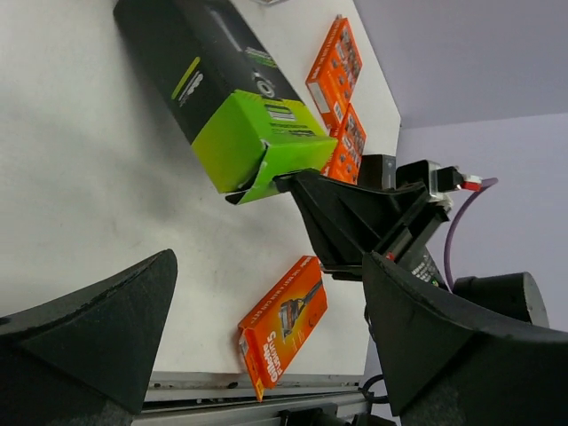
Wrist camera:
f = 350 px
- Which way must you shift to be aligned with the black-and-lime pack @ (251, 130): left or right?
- left
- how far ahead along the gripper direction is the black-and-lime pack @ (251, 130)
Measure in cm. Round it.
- about 10cm
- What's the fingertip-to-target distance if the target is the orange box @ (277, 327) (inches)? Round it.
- about 13in
